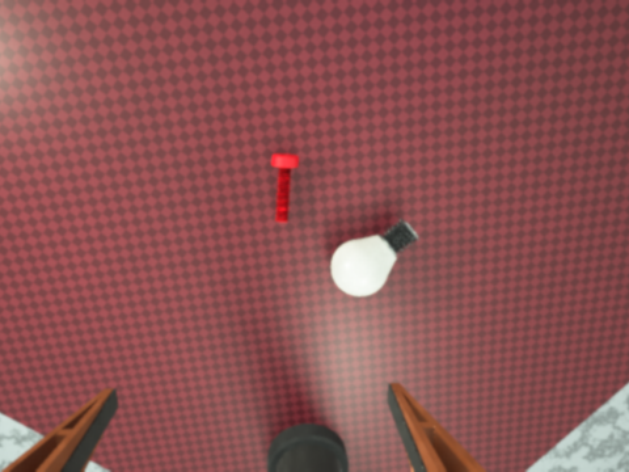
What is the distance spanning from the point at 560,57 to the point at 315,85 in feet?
0.691

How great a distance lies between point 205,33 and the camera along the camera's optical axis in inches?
12.33

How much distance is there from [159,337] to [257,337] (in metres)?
0.099

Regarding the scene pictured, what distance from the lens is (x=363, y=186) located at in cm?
36.4

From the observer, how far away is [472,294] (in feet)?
1.337

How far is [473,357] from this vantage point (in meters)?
0.430

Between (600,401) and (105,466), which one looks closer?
(105,466)

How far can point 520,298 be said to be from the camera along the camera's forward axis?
414mm

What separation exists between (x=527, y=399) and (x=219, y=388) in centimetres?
34.0

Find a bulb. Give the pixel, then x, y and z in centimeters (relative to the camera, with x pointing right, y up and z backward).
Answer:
(370, 260), at (4.6, -2.1, -33.5)

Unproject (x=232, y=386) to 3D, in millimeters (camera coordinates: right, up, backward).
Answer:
(-88, -159, -410)

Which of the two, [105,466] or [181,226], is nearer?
[181,226]

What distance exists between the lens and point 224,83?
12.81 inches

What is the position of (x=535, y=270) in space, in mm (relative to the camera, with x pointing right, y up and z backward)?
(218, -35, -407)

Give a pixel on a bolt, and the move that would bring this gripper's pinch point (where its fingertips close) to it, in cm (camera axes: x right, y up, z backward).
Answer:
(283, 182), offset (-1.0, 9.2, -22.6)

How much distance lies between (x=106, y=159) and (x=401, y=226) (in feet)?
0.868

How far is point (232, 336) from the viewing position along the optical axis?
394 millimetres

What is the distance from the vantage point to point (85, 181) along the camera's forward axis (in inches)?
13.20
